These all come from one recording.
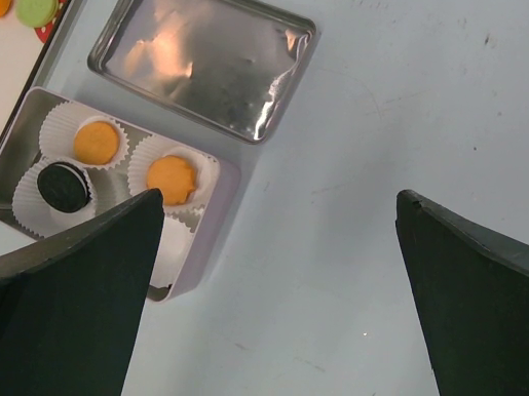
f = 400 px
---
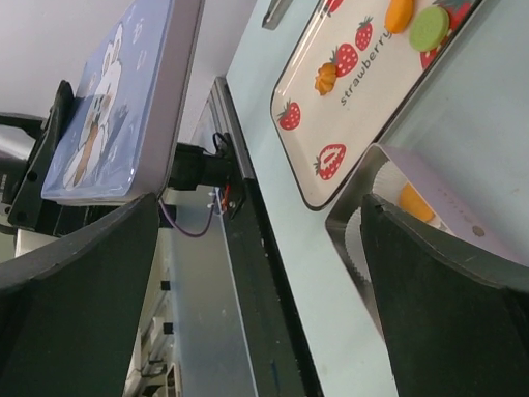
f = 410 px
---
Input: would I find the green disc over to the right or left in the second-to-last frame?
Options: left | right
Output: left
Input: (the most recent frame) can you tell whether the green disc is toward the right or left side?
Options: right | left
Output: right
